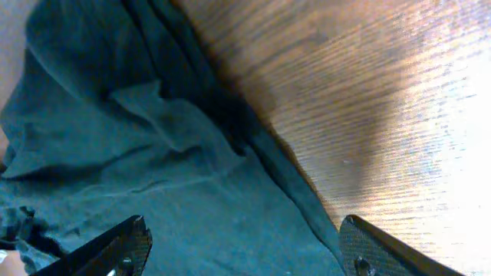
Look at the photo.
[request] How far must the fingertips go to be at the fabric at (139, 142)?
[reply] approx 3.8 inches
